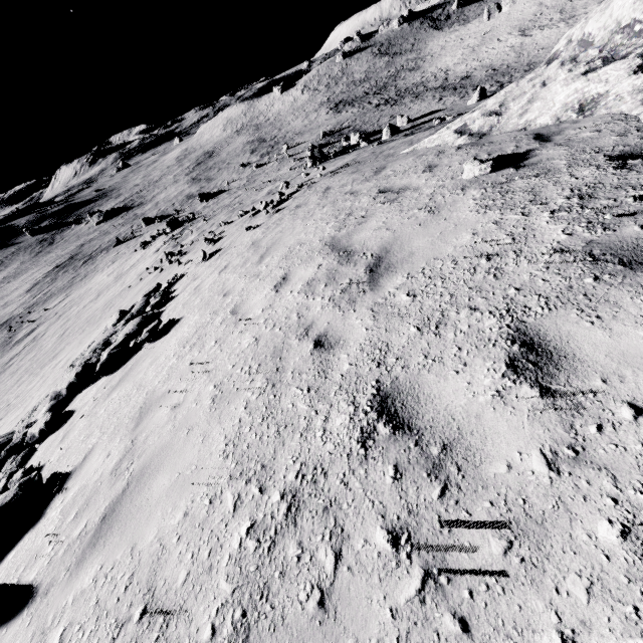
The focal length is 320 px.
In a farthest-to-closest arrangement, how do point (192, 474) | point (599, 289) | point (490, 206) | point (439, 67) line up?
point (439, 67), point (490, 206), point (192, 474), point (599, 289)

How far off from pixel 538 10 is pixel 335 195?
72517mm

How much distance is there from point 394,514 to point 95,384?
28.2 ft

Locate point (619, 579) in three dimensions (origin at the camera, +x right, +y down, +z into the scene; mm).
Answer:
(1216, 1052, 1312)

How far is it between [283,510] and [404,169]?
7.77 m

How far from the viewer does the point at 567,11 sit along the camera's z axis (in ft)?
154

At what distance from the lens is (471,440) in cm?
202

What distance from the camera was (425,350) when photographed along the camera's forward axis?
2791 millimetres

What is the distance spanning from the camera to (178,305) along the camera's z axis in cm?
911

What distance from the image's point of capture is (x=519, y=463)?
5.90ft

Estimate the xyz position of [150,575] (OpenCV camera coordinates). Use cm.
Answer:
(-130, 192, 243)

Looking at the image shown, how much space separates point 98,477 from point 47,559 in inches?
34.5

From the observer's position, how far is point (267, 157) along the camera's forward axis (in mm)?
56188

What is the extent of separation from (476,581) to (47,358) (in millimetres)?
24116

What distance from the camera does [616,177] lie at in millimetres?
3441

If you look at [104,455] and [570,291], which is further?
[104,455]

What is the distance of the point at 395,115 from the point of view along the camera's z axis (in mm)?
44500

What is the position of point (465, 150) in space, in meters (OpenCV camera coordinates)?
(3.07, -3.64, 6.84)

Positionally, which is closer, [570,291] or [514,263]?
[570,291]

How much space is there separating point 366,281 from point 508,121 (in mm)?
5863

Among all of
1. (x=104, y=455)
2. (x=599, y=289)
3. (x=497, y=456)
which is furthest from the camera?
(x=104, y=455)

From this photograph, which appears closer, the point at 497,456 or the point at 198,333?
the point at 497,456

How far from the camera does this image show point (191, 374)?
456 cm
